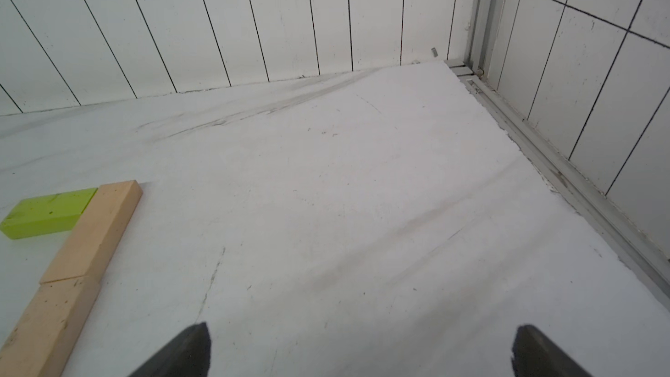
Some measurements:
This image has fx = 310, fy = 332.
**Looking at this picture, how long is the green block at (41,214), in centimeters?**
About 6.1 centimeters

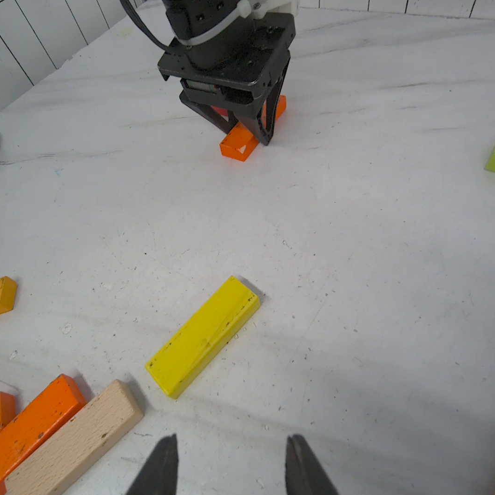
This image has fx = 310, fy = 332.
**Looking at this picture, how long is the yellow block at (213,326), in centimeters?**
About 8.8 centimeters

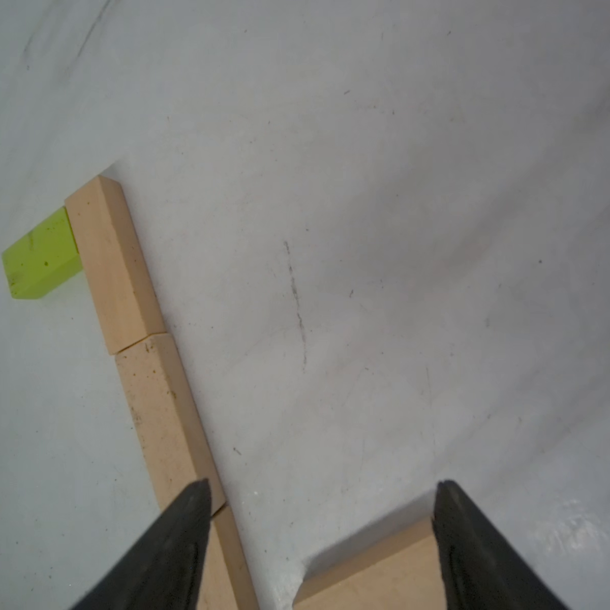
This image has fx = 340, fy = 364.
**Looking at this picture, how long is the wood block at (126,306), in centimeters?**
About 8.7 centimeters

